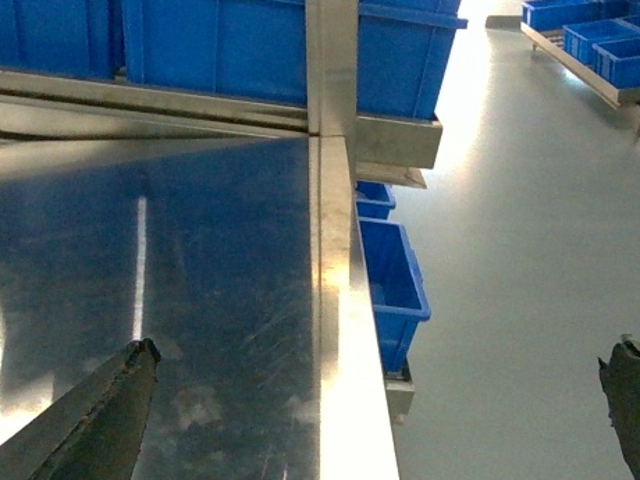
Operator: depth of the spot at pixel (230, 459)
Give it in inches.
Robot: 12.9
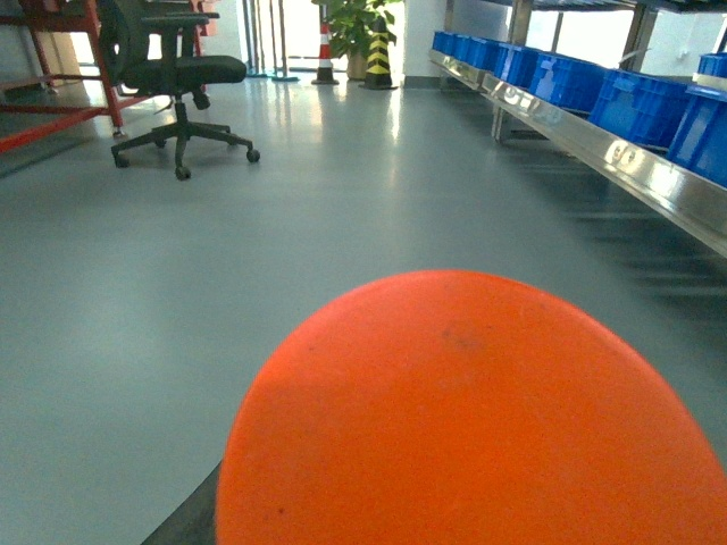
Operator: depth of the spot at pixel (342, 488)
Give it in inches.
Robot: 2.6
